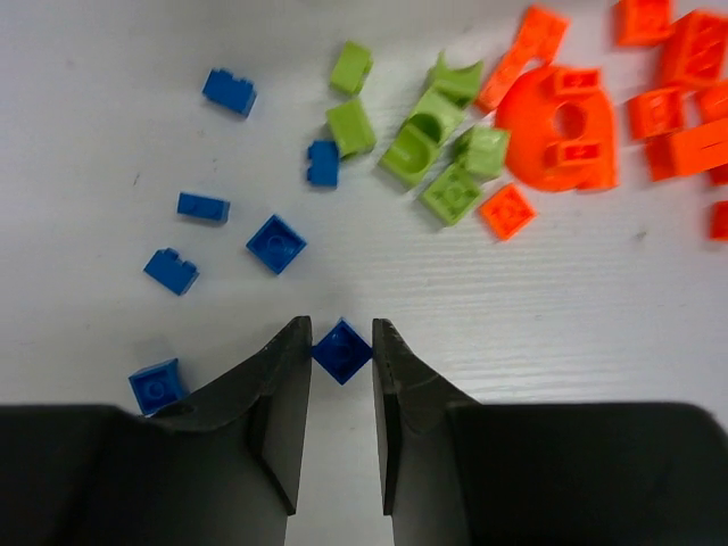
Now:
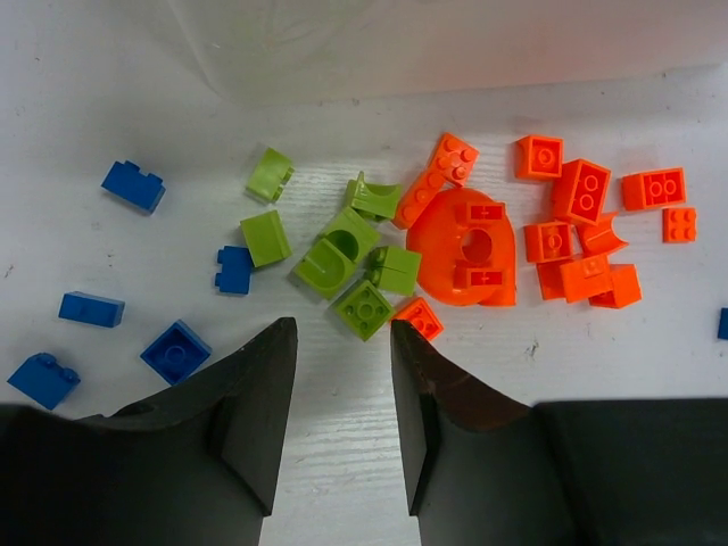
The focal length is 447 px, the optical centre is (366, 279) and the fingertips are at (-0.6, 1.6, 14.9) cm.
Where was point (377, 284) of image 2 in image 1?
[463, 168]
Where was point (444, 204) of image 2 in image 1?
[532, 80]
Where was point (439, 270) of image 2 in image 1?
[529, 151]
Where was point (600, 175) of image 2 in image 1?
[720, 26]
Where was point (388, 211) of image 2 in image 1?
[471, 89]
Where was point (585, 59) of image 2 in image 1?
out of view
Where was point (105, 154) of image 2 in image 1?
[202, 65]
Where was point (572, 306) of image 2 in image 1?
[689, 186]
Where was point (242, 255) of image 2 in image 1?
[330, 149]
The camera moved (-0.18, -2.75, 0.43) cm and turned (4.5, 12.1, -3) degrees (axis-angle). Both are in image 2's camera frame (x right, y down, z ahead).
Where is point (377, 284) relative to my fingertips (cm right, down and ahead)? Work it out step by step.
Match in image 1: (463, 168)
Lens distortion: small
Without the rotation = (463, 168) rotated by (-4.5, -12.1, 3) degrees = (371, 209)
Disparity in y = 209 − 284 = -75 px
Pixels from centre = 209 − 279 = -70 px
Depth = (focal length × move down − pixels from centre × move ahead) / disparity = (447 × (-2.75) − (-70) × 0.43) / (-75) = (-1229.25 − (-30.1)) / (-75) = -1199.15 / (-75) = 16.0 cm
Right of the camera = (x − centre x) × depth / focal length = (377 − 366) × 16.0 / 447 = 0.4 cm
Down from the camera = (y − centre y) × depth / focal length = (284 − 279) × 16.0 / 447 = 0.2 cm
Offset = (right, down, depth) − fingertips = (0.4, 0.2, 16.0) − (-0.6, 1.6, 14.9) = (1.0, -1.4, 1.1) cm
Between the fingers? no
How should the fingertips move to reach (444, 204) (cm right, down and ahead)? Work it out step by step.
Match in image 1: (532, 80)
Lens distortion: small
Without the rotation = (532, 80) rotated by (-4.5, -12.1, 3) degrees = (436, 136)
Disparity in y = 136 − 204 = -68 px
Pixels from centre = 136 − 279 = -143 px
Depth = (focal length × move down − pixels from centre × move ahead) / disparity = (447 × (-2.75) − (-143) × 0.43) / (-68) = (-1229.25 − (-61.49)) / (-68) = -1167.76 / (-68) = 17.2 cm
Right of the camera = (x − centre x) × depth / focal length = (444 − 366) × 17.2 / 447 = 3.0 cm
Down from the camera = (y − centre y) × depth / focal length = (204 − 279) × 17.2 / 447 = -2.9 cm
Offset = (right, down, depth) − fingertips = (3.0, -2.9, 17.2) − (-0.6, 1.6, 14.9) = (3.6, -4.5, 2.3) cm
Between the fingers? no
